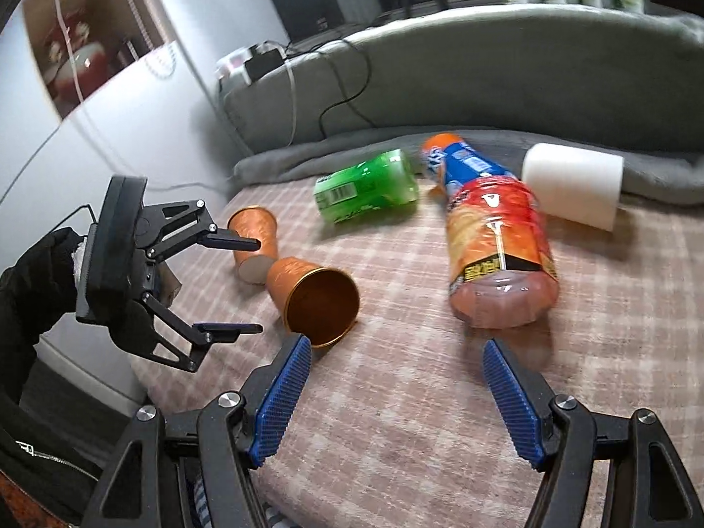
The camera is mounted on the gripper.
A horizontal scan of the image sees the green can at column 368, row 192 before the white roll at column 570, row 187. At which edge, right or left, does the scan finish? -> Right
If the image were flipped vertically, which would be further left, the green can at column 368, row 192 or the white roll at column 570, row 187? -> The green can
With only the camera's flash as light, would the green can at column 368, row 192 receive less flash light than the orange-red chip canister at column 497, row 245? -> Yes
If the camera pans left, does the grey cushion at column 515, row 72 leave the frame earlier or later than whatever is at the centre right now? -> Earlier
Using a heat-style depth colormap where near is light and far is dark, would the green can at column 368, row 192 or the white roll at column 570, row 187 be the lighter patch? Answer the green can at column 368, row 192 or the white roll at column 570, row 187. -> The white roll
